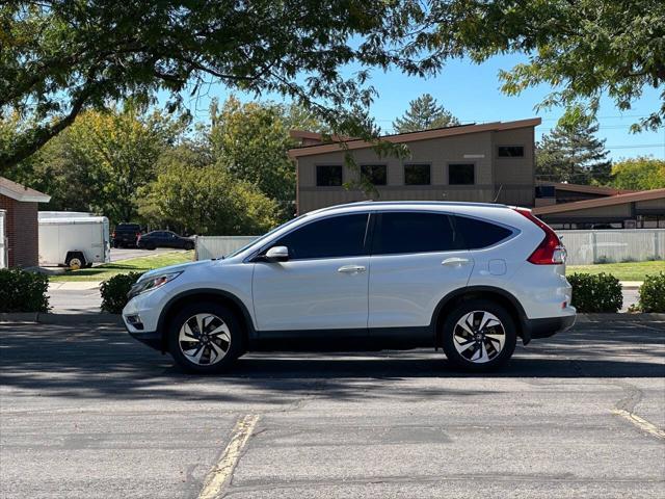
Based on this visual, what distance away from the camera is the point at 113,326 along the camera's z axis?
47.1 ft

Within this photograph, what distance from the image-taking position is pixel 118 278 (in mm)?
15289

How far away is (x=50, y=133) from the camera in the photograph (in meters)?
17.1

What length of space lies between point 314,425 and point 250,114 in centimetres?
6470

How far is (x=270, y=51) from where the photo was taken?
1416 centimetres

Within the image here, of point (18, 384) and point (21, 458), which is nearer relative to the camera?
point (21, 458)

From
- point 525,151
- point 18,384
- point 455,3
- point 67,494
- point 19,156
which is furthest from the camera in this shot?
point 525,151

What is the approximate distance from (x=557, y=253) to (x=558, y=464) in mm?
3751

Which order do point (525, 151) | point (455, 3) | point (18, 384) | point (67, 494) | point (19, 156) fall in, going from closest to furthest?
point (67, 494), point (18, 384), point (455, 3), point (19, 156), point (525, 151)

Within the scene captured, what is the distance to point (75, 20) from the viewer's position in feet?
48.8

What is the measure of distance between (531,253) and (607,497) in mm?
4190

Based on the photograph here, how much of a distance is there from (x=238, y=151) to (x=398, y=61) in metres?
56.2

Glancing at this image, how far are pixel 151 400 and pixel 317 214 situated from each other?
2662 millimetres

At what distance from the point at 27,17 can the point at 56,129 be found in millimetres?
2393

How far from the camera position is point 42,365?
9.90 meters

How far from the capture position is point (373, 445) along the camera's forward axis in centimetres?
598

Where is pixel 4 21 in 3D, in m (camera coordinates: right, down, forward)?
(-6.14, -4.28, 15.62)

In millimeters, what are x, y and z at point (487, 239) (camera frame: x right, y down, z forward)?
(1652, -105, 8859)

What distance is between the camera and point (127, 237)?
207 feet

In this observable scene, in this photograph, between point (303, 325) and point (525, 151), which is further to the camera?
point (525, 151)

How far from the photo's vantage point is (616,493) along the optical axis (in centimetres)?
491

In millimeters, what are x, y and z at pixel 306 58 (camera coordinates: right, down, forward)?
(-472, -3395, 14836)

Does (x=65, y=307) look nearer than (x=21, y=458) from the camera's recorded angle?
No
